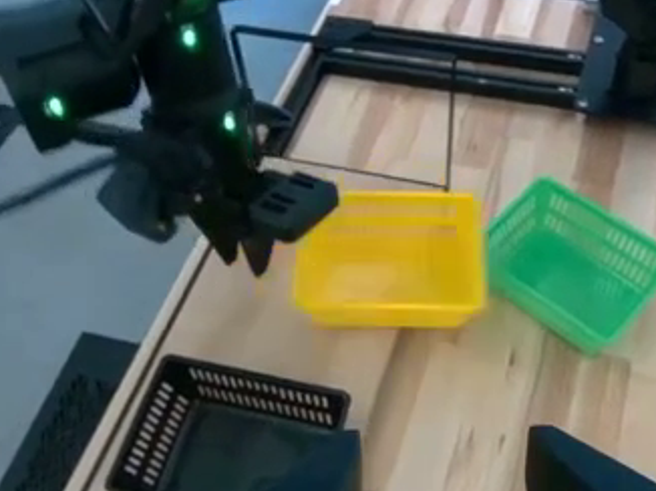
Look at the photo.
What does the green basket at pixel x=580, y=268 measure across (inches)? 6.2
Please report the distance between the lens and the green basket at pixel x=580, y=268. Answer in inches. 24.9
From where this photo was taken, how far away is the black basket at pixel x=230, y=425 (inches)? 21.7
